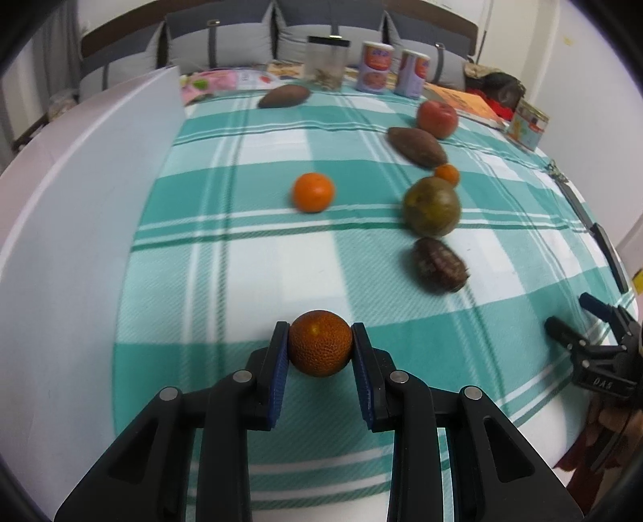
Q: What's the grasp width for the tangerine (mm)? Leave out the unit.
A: 34
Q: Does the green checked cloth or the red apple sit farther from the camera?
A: red apple
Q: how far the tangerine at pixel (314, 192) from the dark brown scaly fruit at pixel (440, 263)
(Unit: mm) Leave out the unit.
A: 103
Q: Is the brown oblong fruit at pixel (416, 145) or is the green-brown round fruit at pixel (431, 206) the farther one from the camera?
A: brown oblong fruit
